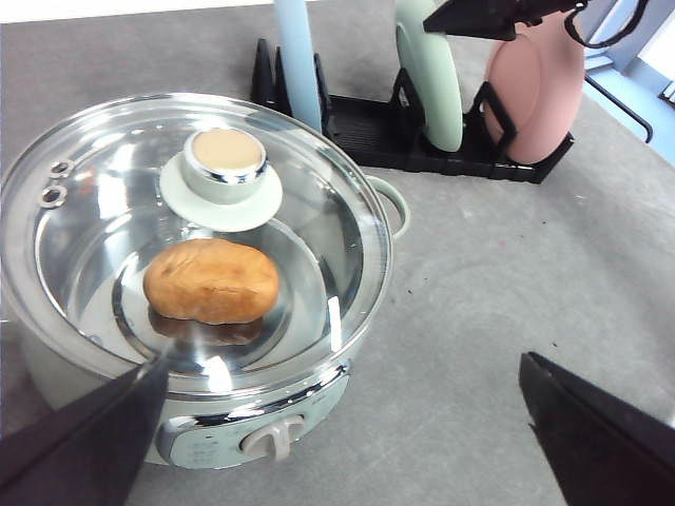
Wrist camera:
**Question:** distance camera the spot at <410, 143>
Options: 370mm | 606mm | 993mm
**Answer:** 606mm

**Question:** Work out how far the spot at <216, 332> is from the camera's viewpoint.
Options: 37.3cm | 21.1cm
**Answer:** 37.3cm

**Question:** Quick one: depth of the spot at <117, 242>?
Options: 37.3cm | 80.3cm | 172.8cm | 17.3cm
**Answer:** 37.3cm

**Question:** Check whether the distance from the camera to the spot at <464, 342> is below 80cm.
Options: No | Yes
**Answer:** Yes

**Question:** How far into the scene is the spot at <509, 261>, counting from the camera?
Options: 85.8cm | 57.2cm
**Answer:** 57.2cm

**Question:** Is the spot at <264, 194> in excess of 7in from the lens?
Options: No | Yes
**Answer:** Yes

